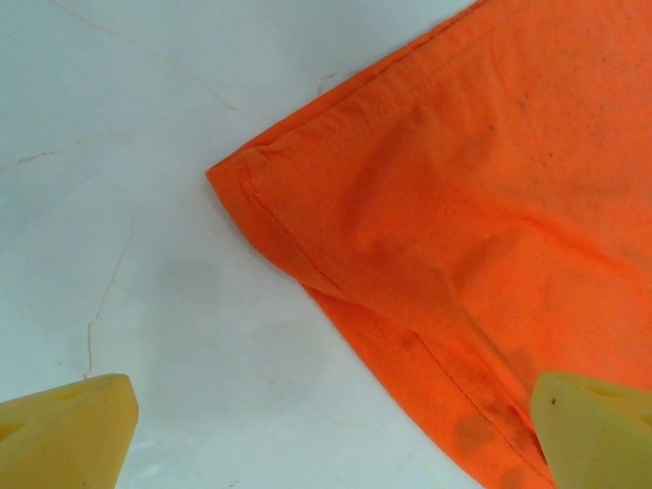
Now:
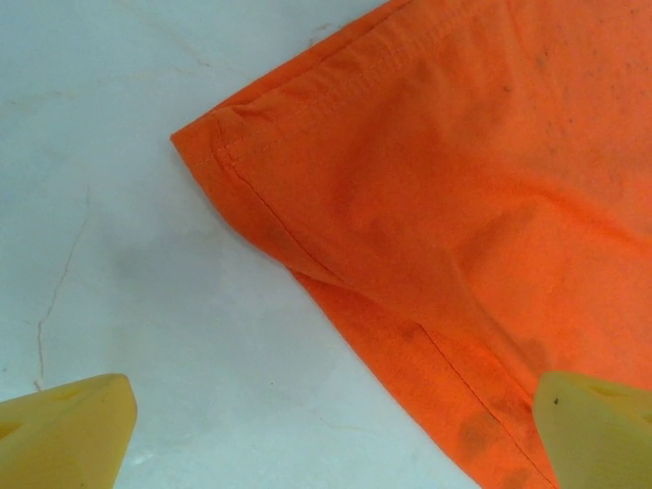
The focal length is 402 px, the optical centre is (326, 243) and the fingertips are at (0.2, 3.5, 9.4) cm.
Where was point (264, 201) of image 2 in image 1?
[282, 226]
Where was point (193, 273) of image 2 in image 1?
[219, 286]
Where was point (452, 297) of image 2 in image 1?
[446, 311]
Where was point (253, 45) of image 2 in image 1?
[273, 93]
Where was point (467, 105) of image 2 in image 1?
[456, 142]
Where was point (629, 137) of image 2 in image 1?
[604, 169]
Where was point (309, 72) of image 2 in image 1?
[320, 117]
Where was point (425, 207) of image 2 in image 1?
[421, 231]
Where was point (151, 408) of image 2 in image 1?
[178, 402]
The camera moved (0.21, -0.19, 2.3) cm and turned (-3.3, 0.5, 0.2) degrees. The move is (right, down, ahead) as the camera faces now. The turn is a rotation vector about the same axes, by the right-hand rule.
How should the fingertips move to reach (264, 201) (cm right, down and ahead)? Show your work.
Same point in image 1: (282, 226)
Lens distortion: small
With the camera's turn undone = (282, 226) rotated by (3.3, -0.5, -0.2) degrees = (278, 203)
Disparity in x = 278 - 264 = 14 px
Pixels from centre = 278 - 326 = -48 px
Depth = (focal length × move right - pixels from centre × move ahead) / disparity = (402 × 0.21 - (-48) × 2.3) / 14 = (84.42 - (-110.4)) / 14 = 194.82 / 14 = 13.9 cm
Right of the camera = (x - centre x) × depth / focal length = (264 - 326) × 13.9 / 402 = -2.1 cm
Down from the camera = (y - centre y) × depth / focal length = (201 - 243) × 13.9 / 402 = -1.5 cm
Offset = (right, down, depth) - fingertips = (-2.1, -1.5, 13.9) - (0.2, 3.5, 9.4) = (-2.3, -5.0, 4.5) cm
Would the fingertips close on that exact spot? no
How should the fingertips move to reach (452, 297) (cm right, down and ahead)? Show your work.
Same point in image 1: (446, 311)
Lens distortion: small
With the camera's turn undone = (446, 311) rotated by (3.3, -0.5, -0.2) degrees = (441, 287)
Disparity in x = 441 - 452 = -11 px
Pixels from centre = 441 - 326 = 115 px
Depth = (focal length × move right - pixels from centre × move ahead) / disparity = (402 × 0.21 - 115 × 2.3) / (-11) = (84.42 - 264.5) / (-11) = -180.08 / (-11) = 16.4 cm
Right of the camera = (x - centre x) × depth / focal length = (452 - 326) × 16.4 / 402 = 5.1 cm
Down from the camera = (y - centre y) × depth / focal length = (297 - 243) × 16.4 / 402 = 2.2 cm
Offset = (right, down, depth) - fingertips = (5.1, 2.2, 16.4) - (0.2, 3.5, 9.4) = (4.9, -1.3, 7.0) cm
Would the fingertips close on that exact spot? no
